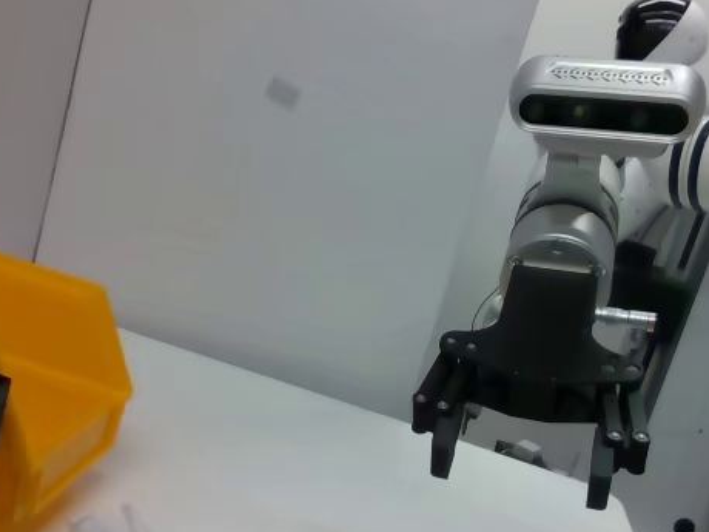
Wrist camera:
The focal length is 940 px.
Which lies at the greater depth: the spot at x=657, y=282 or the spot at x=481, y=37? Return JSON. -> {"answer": "spot at x=657, y=282"}
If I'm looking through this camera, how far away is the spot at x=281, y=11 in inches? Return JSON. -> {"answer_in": 34.4}
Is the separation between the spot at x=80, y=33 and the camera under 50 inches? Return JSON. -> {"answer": true}
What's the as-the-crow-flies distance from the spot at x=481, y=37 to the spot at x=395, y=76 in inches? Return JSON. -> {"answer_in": 3.3}
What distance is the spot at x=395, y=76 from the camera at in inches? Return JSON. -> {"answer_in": 34.4}
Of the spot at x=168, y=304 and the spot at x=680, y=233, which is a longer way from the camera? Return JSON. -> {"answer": "spot at x=680, y=233"}
